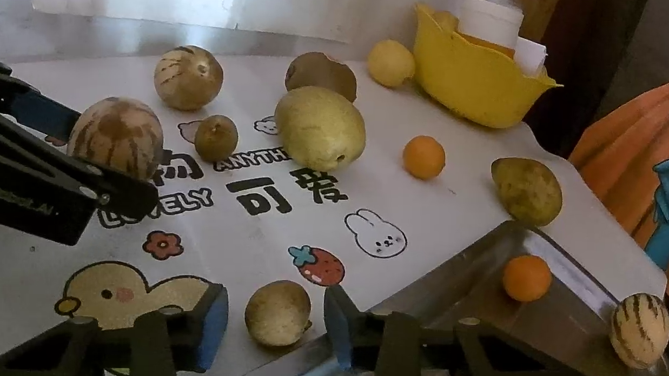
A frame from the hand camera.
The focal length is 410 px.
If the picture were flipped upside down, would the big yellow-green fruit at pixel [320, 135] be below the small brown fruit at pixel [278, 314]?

yes

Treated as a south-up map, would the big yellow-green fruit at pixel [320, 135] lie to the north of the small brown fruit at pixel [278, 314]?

no

